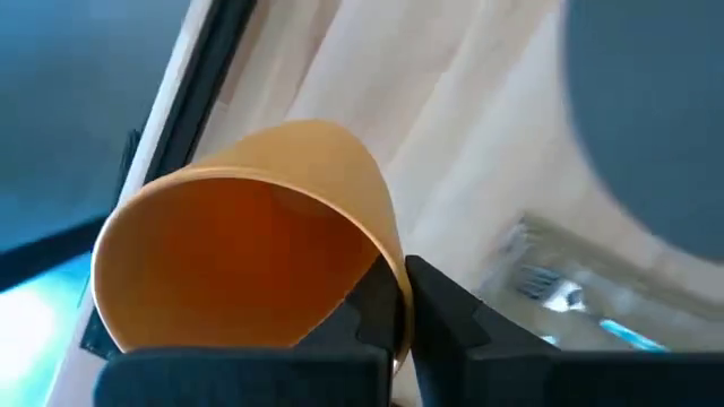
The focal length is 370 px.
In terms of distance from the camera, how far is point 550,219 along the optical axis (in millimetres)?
293

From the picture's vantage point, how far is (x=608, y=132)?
0.27 metres

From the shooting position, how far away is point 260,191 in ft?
0.52

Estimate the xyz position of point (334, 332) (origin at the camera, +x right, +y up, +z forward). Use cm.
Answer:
(-0.5, -2.1, 6.1)

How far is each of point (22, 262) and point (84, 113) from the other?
0.52 m

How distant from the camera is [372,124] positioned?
286 millimetres

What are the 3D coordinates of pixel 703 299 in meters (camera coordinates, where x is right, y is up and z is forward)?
(0.279, -0.076, 0.299)

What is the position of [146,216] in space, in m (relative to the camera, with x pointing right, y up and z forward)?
(-0.060, -0.003, 0.101)

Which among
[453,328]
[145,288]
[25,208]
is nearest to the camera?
[453,328]

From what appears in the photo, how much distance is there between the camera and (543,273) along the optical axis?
0.971 ft

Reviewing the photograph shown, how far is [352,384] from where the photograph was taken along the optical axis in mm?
35

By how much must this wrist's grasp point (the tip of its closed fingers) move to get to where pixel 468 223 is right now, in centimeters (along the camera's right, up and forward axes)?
(7.4, 0.5, 18.8)

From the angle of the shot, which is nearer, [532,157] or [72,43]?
[532,157]

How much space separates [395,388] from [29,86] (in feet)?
4.47

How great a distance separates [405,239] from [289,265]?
16.6cm

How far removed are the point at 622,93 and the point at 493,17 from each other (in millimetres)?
110

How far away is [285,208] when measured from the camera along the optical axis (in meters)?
0.17

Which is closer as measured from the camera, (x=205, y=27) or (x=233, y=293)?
(x=233, y=293)

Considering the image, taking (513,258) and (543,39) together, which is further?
(513,258)

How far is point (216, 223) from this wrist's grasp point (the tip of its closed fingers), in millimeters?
72

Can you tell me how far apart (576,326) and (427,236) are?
0.15m

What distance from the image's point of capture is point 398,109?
0.28 meters

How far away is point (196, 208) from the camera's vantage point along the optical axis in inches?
4.96

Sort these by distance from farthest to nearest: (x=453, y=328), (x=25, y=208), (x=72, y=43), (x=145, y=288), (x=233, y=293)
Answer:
(x=25, y=208), (x=72, y=43), (x=233, y=293), (x=145, y=288), (x=453, y=328)

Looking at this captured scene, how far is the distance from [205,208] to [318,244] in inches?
2.00

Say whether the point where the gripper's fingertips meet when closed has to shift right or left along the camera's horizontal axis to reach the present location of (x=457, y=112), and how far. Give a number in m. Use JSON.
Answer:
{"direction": "right", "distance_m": 0.061}

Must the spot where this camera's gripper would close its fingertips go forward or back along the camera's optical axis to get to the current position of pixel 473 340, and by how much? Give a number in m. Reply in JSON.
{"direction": "back", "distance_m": 0.051}
